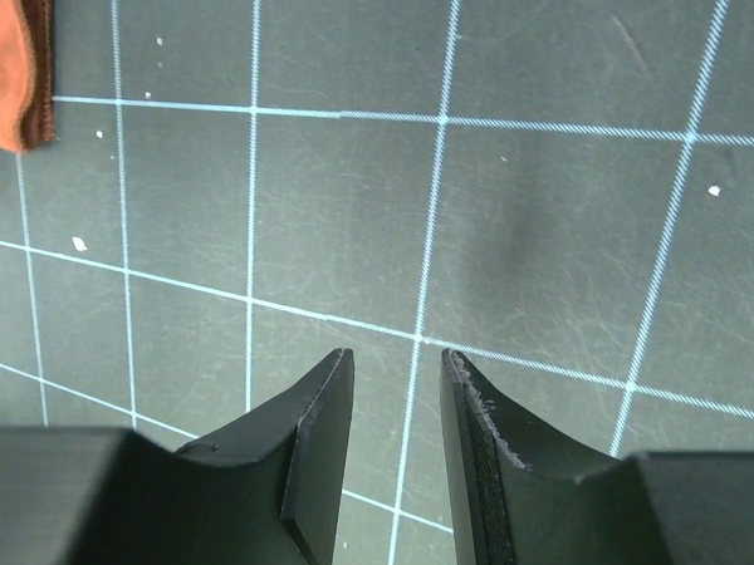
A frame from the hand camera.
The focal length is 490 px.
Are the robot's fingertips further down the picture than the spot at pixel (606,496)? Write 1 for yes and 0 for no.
0
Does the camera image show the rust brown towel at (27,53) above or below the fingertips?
above
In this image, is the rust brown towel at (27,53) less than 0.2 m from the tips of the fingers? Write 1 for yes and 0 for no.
0
